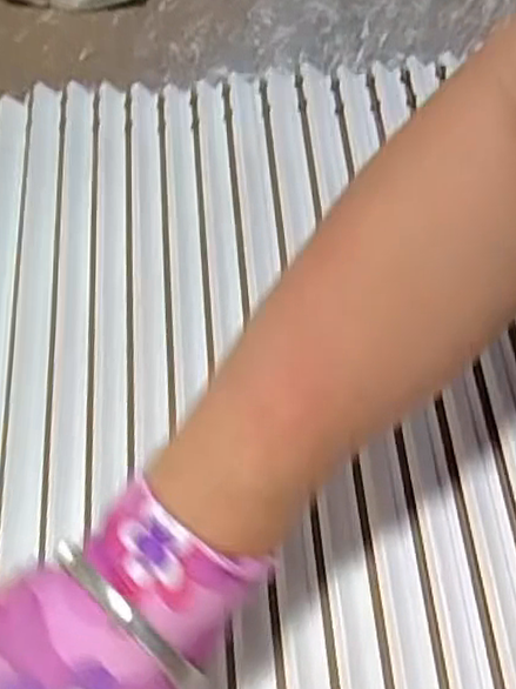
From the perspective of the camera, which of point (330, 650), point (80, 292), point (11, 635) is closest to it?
point (11, 635)

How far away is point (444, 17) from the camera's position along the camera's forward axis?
553 millimetres

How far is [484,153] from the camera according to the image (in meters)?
0.247

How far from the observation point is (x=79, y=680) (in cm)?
23.2

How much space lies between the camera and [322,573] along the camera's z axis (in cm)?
32.8

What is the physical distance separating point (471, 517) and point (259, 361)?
140 mm

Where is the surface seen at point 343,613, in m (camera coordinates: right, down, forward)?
(0.035, 0.110, 0.321)

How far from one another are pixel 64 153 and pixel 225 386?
0.269 metres

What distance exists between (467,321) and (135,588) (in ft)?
0.460

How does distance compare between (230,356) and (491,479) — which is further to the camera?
(491,479)

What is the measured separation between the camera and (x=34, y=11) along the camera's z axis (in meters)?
0.594

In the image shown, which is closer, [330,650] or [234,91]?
[330,650]

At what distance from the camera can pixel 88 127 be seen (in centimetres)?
48.3

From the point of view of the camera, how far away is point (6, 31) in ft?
1.937

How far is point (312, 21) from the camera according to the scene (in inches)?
22.15

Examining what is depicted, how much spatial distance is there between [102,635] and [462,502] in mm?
178

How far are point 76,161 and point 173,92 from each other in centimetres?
7.2

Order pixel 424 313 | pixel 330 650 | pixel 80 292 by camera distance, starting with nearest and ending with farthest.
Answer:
pixel 424 313 → pixel 330 650 → pixel 80 292

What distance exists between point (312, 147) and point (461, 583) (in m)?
0.263

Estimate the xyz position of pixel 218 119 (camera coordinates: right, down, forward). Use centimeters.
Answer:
(-2.4, -13.5, 48.1)

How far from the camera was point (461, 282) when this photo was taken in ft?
0.860

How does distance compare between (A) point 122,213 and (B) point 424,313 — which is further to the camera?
(A) point 122,213

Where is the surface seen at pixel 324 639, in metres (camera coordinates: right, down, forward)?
(0.027, 0.120, 0.318)
